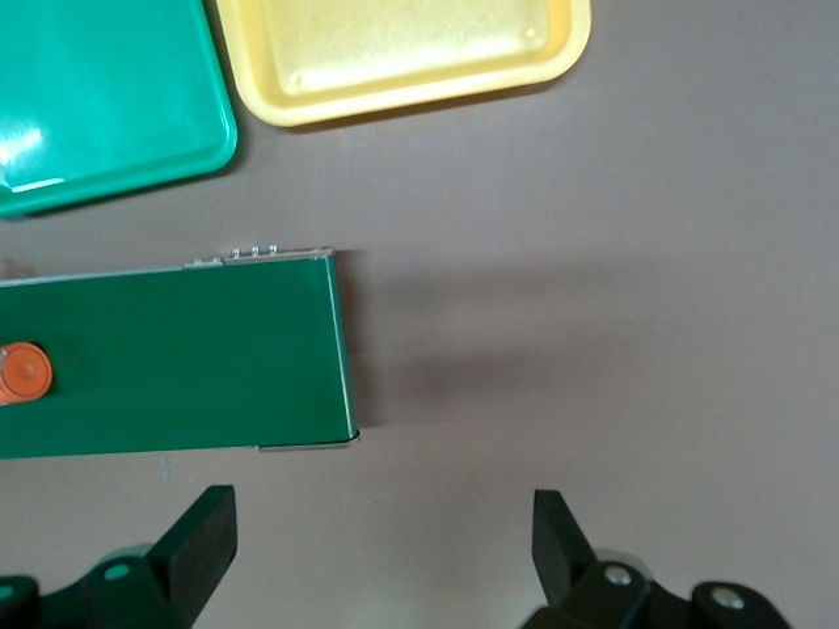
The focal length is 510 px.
In the gripper's frame, the green tray @ 216,353 sits relative to its pointing line, up or down, at 5 millimetres up.
In the gripper's frame, the yellow tray @ 312,59 sits relative to its pointing line, up or down, at 234 millimetres up.
The separation between the fingertips and the orange cylinder measures 371 millimetres.
The gripper's remaining advance to be level with the green tray @ 216,353 is 232 millimetres.
Horizontally, the green tray @ 216,353 is offset from the gripper to the left.
